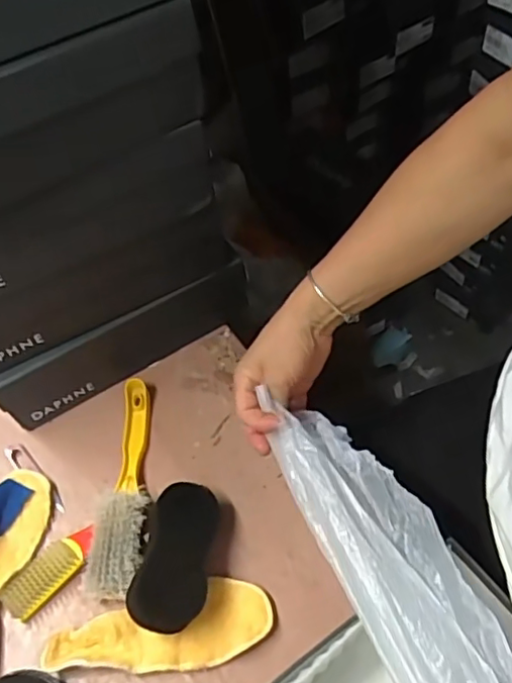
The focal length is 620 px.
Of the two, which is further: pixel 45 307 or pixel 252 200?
pixel 252 200

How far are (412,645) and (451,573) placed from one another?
5.8 cm

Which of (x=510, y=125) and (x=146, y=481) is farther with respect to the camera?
(x=146, y=481)

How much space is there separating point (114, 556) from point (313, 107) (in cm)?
111.4

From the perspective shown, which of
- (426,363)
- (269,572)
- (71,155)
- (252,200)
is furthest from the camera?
(426,363)

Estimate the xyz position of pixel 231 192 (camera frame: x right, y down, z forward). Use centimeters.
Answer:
(-4.4, -27.6, 116.2)

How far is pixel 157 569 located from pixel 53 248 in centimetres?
29.8

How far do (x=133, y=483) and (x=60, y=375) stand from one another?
14.2cm

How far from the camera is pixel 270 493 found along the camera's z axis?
627 mm

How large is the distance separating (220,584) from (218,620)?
0.034 m

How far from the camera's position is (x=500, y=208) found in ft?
1.463

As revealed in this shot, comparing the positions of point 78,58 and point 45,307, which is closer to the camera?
point 78,58

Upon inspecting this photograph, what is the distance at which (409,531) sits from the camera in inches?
18.18

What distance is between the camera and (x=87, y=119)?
1.547 feet

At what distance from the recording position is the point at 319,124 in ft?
4.705

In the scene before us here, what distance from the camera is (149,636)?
1.774ft

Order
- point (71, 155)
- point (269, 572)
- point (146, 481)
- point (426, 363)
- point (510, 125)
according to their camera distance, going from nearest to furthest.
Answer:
point (510, 125), point (71, 155), point (269, 572), point (146, 481), point (426, 363)

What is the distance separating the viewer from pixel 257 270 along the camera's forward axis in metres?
1.137

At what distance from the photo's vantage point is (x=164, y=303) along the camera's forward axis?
674 mm

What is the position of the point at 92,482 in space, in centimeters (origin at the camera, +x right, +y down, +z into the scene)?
(-17.4, 15.1, 65.9)

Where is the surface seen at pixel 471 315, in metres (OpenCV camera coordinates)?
(0.543, -0.063, 1.540)

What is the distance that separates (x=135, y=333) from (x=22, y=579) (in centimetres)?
26.9

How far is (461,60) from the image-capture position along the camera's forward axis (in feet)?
4.704
